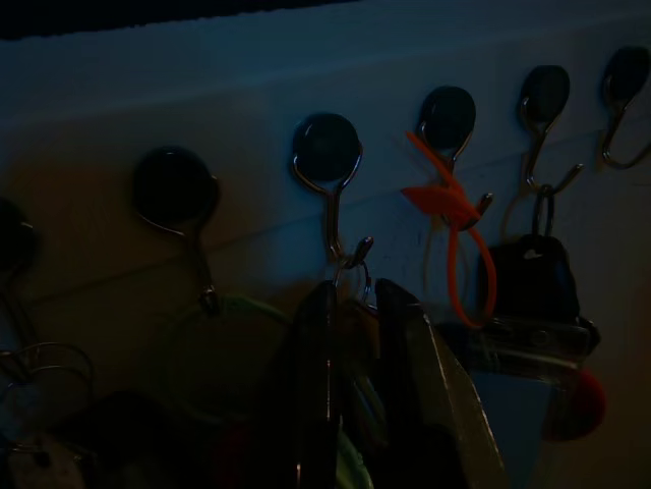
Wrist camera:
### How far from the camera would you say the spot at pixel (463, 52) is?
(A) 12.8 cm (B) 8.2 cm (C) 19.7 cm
A

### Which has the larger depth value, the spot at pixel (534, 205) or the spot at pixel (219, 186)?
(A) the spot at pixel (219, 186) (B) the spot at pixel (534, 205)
B

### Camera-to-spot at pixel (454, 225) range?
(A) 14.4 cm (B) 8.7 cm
A

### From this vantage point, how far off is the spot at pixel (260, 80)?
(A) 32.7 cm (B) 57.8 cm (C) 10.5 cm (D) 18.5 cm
C

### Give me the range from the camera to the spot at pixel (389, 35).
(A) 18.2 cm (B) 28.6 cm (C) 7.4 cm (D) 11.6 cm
D

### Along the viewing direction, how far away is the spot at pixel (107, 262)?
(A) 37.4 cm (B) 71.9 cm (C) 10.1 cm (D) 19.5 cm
C

